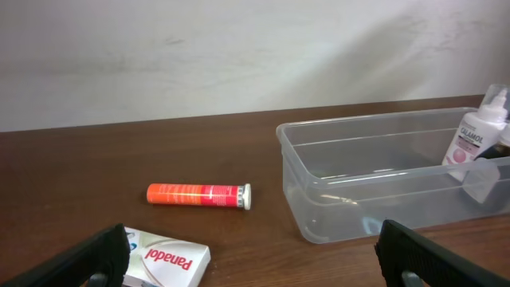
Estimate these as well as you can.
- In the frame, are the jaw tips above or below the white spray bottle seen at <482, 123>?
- below
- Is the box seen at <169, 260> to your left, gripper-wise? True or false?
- true
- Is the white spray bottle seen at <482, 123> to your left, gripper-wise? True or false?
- false
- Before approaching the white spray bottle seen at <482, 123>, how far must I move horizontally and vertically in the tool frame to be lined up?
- right: 30.2 cm / down: 5.3 cm
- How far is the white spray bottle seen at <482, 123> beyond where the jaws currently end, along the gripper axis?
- 24.8 cm
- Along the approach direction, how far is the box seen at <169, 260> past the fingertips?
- 10.4 cm
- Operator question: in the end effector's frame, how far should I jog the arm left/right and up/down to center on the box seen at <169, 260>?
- left: 8.3 cm / down: 13.9 cm
